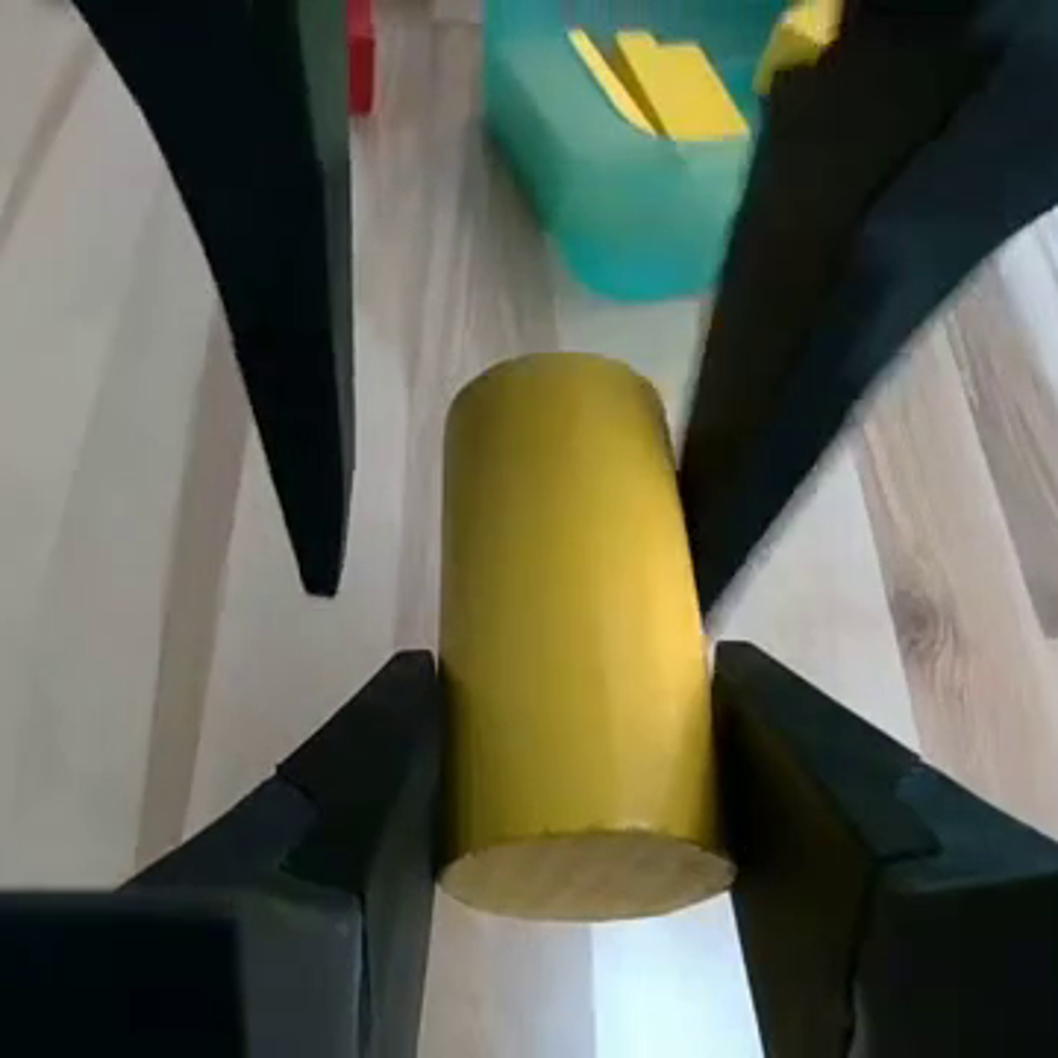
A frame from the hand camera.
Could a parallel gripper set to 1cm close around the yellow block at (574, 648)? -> no
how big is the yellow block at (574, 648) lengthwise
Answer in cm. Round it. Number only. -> 6
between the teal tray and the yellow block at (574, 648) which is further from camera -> teal tray
